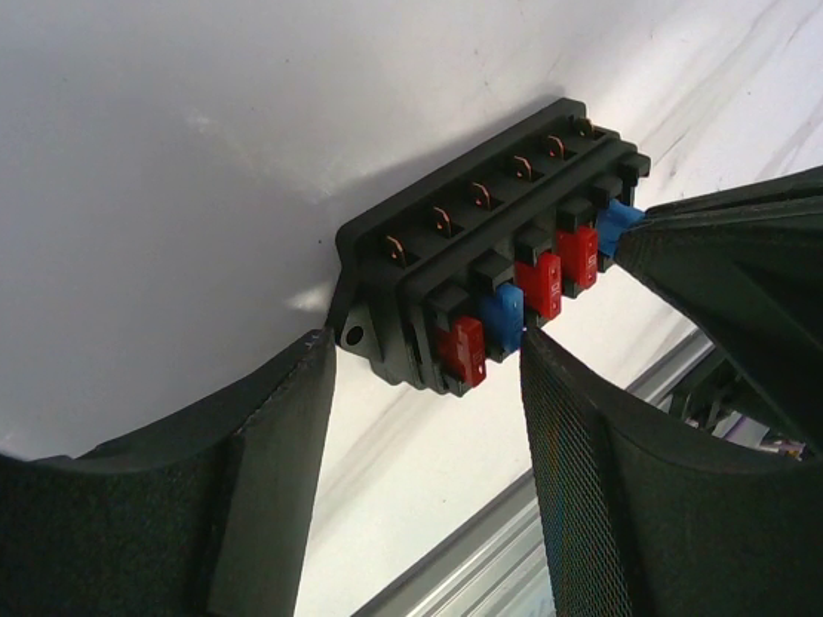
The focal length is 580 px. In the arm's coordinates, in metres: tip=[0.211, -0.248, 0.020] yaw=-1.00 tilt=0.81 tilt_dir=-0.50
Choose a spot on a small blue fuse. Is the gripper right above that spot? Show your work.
Small blue fuse: at (503, 309)
Going straight down, the gripper lands at: (400, 333)
Error right in the image ≈ 0.016 m
Error up in the image ≈ 0.011 m
Image right, in the arm's axes = (cos(yaw), sin(yaw)) = (cos(-1.00), sin(-1.00)) = (0.540, -0.841)
Image up, in the arm's axes = (-sin(yaw), cos(yaw)) = (0.841, 0.540)
Move = error right × image right + error up × image up = 0.016 × (0.540, -0.841) + 0.011 × (0.841, 0.540) = (0.018, -0.008) m
Goal = tip + move = (0.211, -0.248) + (0.018, -0.008) = (0.229, -0.256) m
Distance to move = √(0.018² + (-0.008)²) = 0.01970 m
Lined up (within 0.02 m)? 0.01970 < 0.02, so yes
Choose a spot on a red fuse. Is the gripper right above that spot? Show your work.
Red fuse: at (539, 282)
Going straight down, the gripper lands at: (400, 333)
Error right in the image ≈ 0.030 m
Error up in the image ≈ 0.012 m
Image right, in the arm's axes = (cos(yaw), sin(yaw)) = (cos(-1.00), sin(-1.00)) = (0.540, -0.841)
Image up, in the arm's axes = (-sin(yaw), cos(yaw)) = (0.841, 0.540)
Move = error right × image right + error up × image up = 0.030 × (0.540, -0.841) + 0.012 × (0.841, 0.540) = (0.026, -0.019) m
Goal = tip + move = (0.211, -0.248) + (0.026, -0.019) = (0.237, -0.267) m
Distance to move = √(0.026² + (-0.019)²) = 0.032 m
Lined up (within 0.02 m)? 0.032 ≥ 0.02, so no
